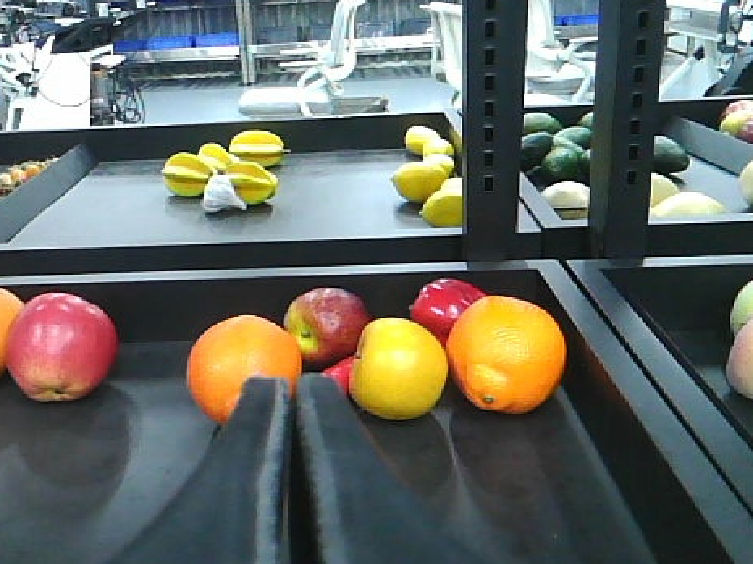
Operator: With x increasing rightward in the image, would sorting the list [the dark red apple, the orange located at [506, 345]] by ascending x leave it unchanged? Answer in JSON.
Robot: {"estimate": "yes"}
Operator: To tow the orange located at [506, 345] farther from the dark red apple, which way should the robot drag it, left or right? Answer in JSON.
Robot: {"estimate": "right"}
